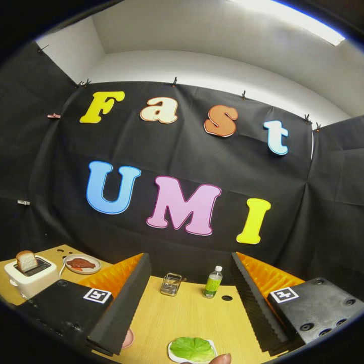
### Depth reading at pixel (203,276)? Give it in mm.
777

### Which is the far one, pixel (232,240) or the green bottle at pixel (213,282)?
pixel (232,240)

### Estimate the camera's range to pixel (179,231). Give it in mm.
812

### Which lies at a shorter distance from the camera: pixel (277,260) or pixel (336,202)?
pixel (336,202)

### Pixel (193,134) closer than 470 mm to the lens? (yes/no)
no

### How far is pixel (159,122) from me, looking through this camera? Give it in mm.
888

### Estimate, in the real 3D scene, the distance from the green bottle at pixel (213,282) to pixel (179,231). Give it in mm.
342

